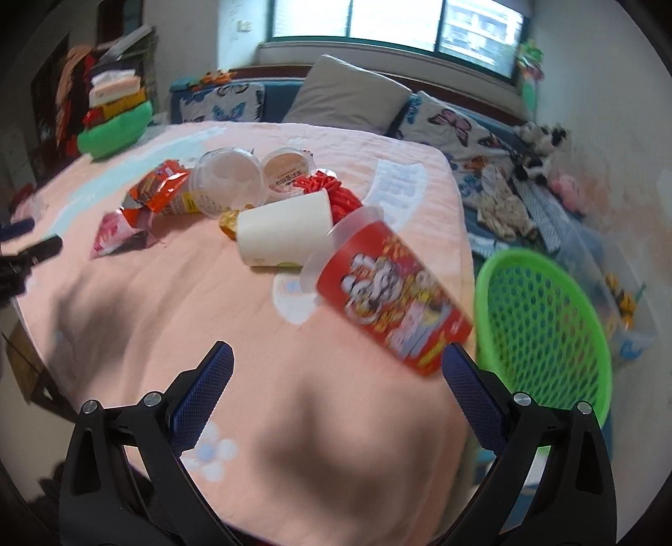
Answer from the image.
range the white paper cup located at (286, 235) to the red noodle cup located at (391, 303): 11 cm.
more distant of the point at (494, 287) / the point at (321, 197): The point at (494, 287).
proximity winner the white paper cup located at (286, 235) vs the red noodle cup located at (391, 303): The red noodle cup.
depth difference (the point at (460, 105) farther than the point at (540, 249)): 39 cm.
